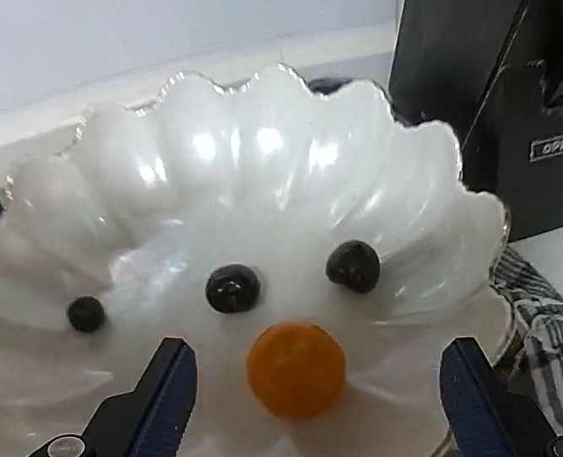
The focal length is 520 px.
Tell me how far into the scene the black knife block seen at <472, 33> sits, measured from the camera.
23.2 cm
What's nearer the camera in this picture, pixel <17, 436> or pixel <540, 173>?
pixel <17, 436>
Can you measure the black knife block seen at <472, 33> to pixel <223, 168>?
18.0 cm
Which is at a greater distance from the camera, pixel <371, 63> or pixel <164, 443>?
pixel <371, 63>
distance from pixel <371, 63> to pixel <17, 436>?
35.1 cm
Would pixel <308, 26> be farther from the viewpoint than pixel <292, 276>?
yes
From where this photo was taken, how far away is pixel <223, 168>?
34.1 cm
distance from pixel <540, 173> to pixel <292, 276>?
15.3 cm
